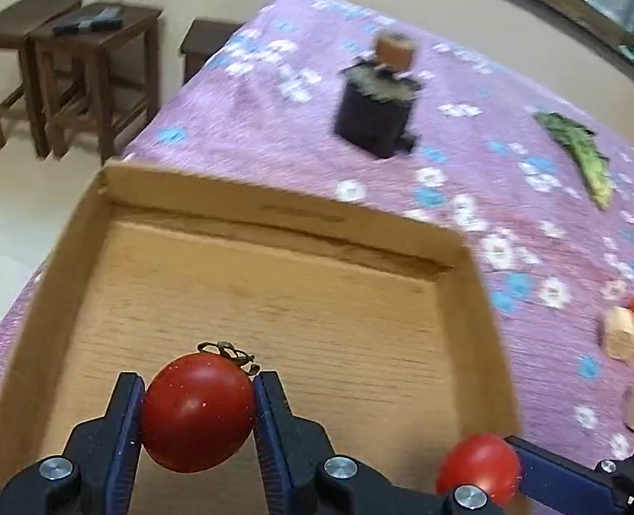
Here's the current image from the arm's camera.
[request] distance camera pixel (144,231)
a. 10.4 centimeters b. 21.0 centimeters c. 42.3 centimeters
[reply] b
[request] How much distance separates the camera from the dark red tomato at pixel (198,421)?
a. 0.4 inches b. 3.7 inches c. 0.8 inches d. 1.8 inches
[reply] b
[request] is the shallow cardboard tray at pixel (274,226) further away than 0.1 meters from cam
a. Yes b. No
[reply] a
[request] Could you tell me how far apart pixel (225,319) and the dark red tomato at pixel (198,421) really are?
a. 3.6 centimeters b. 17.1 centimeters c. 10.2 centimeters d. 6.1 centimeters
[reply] c
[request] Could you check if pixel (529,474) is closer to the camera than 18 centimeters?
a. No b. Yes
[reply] b
